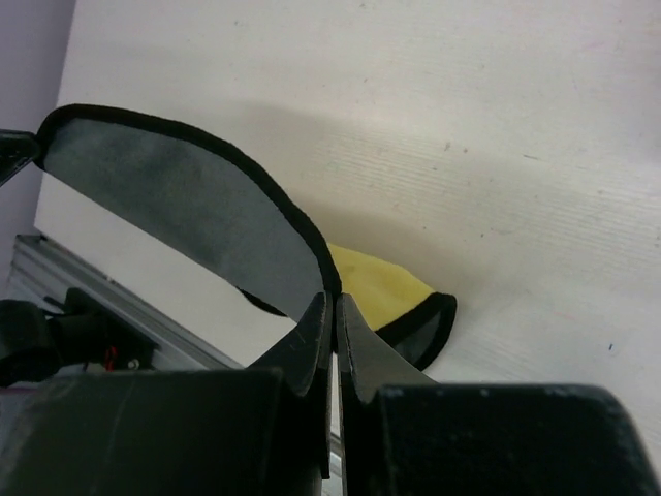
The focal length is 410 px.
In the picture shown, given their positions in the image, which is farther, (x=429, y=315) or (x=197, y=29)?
(x=197, y=29)

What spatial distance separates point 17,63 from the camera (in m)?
0.608

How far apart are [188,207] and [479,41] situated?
0.828ft

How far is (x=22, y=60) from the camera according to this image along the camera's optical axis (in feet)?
2.005

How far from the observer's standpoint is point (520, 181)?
0.298 metres

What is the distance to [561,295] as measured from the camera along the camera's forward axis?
0.283 metres

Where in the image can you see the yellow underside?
[377, 289]

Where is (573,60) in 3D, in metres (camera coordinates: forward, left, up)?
(0.281, -0.165, 0.136)

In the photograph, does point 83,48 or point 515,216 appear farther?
point 83,48

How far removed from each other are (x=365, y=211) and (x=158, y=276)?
11.55 inches

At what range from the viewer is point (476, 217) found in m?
0.313

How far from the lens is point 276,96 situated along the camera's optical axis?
41.4 cm

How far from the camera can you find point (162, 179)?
0.835 feet

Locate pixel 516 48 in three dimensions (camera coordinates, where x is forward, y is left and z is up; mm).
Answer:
(300, -133, 154)

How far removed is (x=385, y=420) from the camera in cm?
3.3

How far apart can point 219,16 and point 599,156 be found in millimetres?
417

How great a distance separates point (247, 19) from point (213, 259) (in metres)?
0.314

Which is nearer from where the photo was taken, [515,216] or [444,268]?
[515,216]
